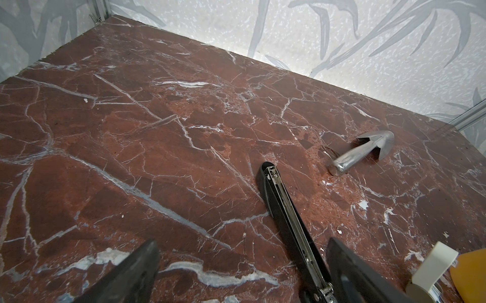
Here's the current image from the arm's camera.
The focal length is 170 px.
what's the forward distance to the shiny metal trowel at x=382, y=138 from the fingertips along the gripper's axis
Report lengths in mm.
It's 271 mm.
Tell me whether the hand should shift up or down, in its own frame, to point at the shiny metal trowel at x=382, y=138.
You'd move down.
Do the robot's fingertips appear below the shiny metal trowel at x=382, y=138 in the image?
Yes.
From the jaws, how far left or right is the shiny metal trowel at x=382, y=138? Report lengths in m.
0.303 m to the right, approximately.
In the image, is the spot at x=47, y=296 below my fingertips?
Yes.
